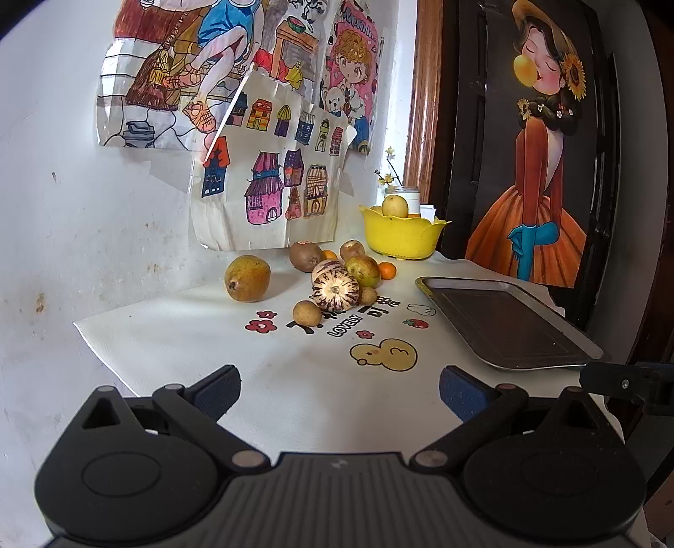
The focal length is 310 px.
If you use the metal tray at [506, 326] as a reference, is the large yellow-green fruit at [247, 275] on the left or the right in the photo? left
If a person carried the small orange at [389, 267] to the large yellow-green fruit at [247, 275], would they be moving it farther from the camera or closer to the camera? closer
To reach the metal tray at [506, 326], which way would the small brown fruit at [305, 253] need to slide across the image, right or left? right
